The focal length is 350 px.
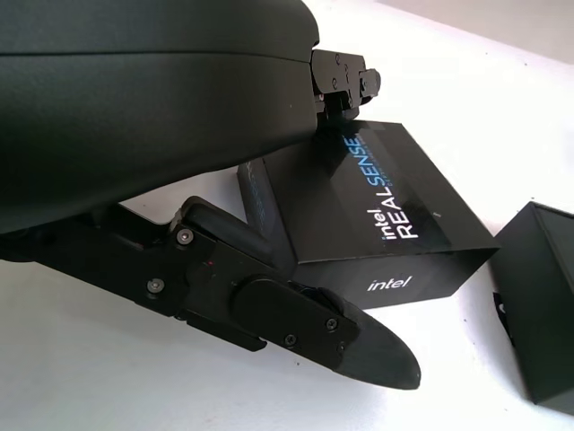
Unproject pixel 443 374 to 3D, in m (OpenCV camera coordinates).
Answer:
(0.064, 0.066, 0.143)

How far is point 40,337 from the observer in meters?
0.12

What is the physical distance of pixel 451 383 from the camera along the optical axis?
14.2cm

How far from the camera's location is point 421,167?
0.17 metres

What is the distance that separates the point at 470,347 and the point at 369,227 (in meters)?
0.07

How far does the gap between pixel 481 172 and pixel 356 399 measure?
169mm

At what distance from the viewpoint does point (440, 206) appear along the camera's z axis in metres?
0.15

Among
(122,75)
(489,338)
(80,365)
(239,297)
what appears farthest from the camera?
(489,338)

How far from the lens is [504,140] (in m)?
0.26

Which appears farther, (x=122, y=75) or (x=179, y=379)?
(x=179, y=379)

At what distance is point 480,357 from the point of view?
0.494ft

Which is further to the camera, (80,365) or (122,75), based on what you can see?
(80,365)

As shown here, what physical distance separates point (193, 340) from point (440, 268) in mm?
101

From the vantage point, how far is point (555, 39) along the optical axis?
39.7 centimetres

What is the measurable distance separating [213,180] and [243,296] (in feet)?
0.33

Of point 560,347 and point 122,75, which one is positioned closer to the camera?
point 122,75

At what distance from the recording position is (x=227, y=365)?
0.407 feet

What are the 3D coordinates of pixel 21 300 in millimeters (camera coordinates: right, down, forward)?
(-93, 30, 122)

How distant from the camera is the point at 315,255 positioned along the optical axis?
11.9 cm

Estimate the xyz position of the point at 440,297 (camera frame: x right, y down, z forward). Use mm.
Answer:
(72, 40, 163)

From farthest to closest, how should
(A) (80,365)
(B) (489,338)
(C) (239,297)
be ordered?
(B) (489,338), (A) (80,365), (C) (239,297)

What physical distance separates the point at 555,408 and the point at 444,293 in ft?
0.19

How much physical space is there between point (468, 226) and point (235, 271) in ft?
0.36
